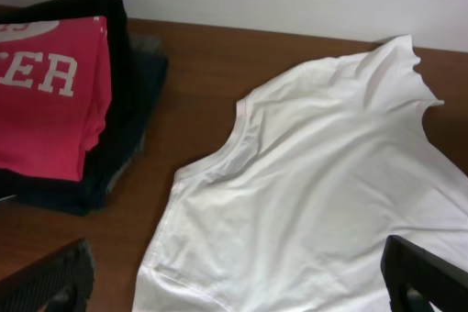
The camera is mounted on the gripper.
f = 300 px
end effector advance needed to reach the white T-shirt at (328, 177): 31 cm.
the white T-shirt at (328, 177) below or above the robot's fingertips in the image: Above.
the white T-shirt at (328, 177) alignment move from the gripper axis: Right by 13 cm, then down by 17 cm.
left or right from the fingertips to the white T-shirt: Right.
